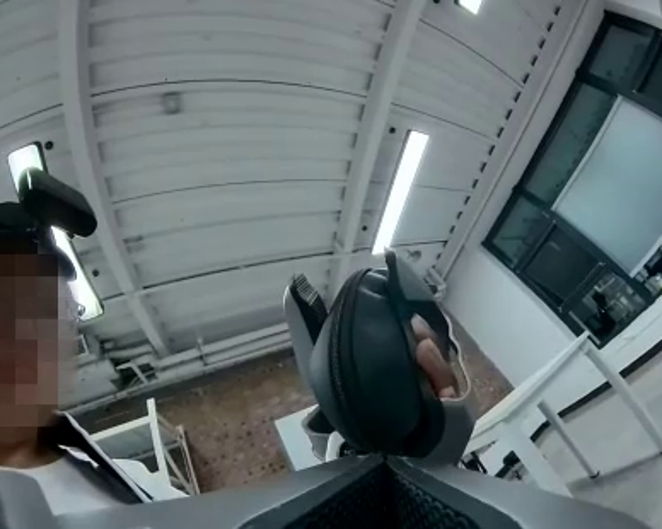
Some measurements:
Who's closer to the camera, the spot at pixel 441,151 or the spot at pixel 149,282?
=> Pretty sure it's the spot at pixel 149,282.
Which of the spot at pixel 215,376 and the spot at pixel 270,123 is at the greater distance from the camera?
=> Probably the spot at pixel 215,376.
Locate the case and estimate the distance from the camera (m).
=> 371,371, 0.11 meters
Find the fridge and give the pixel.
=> No fridge in view, so I can't say.
